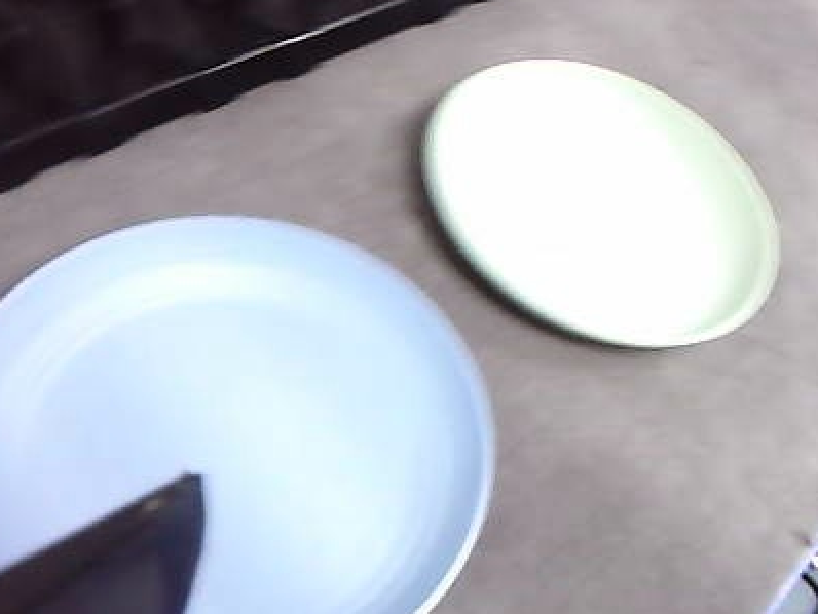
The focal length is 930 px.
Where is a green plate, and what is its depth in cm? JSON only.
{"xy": [582, 187], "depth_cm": 53.1}
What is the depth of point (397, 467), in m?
0.387
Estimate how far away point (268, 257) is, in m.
0.414
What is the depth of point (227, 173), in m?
0.456
